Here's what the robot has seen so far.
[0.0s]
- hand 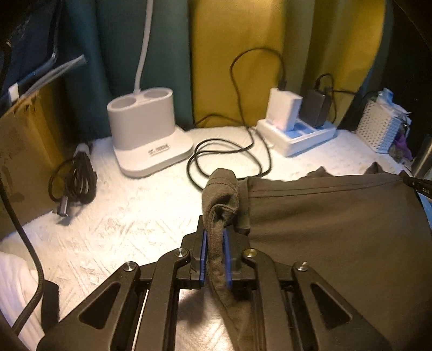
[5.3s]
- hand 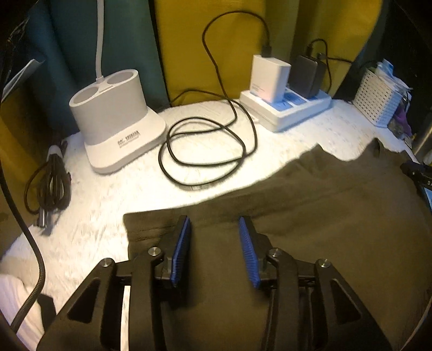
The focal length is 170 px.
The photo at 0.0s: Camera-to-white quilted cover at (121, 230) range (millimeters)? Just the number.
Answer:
131
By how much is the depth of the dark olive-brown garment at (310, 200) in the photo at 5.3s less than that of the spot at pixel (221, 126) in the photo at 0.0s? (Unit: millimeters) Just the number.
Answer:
143
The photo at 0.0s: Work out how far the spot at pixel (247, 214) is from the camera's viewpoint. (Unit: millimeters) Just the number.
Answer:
139
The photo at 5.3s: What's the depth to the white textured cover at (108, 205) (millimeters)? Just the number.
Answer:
131
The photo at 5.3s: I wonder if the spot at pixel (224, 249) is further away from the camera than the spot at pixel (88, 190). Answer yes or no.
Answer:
no
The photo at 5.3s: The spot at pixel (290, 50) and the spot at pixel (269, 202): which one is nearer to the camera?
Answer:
spot at pixel (269, 202)
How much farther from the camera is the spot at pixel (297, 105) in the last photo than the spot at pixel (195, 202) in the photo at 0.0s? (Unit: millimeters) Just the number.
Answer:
34
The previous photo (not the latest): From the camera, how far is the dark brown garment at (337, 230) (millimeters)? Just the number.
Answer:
127
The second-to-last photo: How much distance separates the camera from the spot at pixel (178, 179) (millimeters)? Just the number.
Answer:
180
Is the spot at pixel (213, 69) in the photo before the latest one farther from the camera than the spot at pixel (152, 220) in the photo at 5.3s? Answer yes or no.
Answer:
yes
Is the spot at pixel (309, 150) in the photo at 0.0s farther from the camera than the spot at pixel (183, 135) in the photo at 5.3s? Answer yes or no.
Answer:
yes
